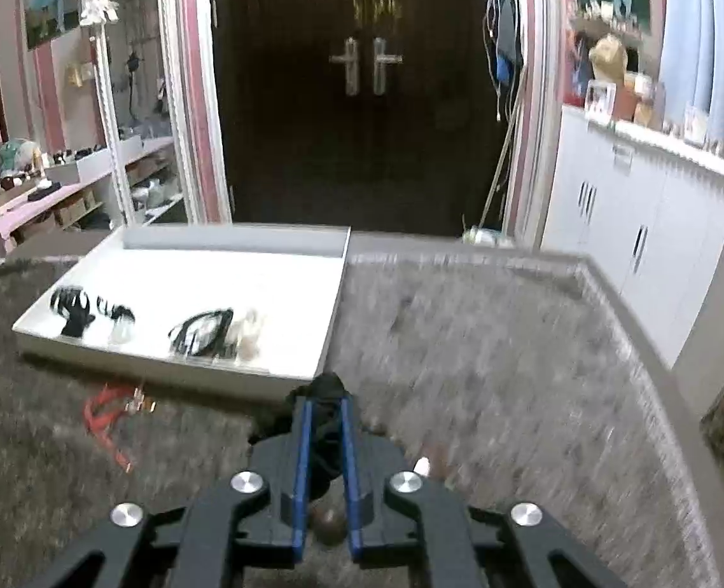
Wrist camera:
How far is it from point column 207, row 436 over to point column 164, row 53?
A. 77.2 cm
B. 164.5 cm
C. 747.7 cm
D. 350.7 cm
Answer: B. 164.5 cm
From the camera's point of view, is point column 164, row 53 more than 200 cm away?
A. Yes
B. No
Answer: B. No
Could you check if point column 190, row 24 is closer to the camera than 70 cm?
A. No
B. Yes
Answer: A. No
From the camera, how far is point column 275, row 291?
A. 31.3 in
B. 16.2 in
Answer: B. 16.2 in
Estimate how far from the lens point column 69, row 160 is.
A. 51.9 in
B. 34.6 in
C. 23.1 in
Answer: A. 51.9 in
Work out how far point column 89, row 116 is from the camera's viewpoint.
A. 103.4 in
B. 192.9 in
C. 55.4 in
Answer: C. 55.4 in
